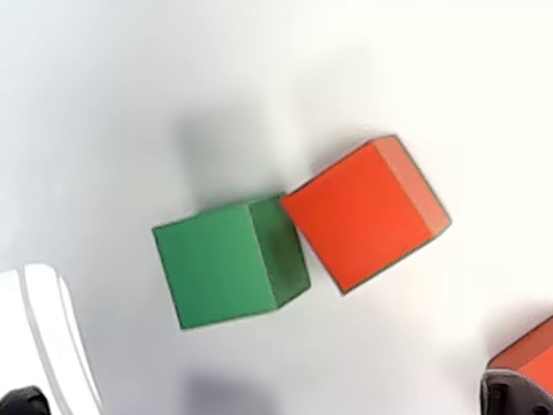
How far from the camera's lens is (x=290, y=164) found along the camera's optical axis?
0.513ft

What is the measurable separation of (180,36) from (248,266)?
5.8cm

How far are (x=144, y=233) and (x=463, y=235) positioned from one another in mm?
74

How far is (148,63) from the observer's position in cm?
16.7

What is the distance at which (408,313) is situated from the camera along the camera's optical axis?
150mm

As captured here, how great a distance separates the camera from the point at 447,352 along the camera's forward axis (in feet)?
0.485

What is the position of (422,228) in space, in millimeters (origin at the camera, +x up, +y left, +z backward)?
(-4, -26, -132)

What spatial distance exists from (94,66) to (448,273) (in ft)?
0.318

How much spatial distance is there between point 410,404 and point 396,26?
80 mm

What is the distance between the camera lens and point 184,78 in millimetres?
164

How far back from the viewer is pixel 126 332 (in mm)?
177

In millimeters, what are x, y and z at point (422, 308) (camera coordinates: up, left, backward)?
(-21, -30, -149)

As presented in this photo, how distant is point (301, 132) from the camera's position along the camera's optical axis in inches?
6.09

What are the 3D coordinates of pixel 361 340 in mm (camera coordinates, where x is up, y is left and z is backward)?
(-28, -18, -154)

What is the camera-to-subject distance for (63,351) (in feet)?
0.599

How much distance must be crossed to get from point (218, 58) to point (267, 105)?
0.016m

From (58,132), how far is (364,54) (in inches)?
3.15

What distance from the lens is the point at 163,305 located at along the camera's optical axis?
0.172 metres
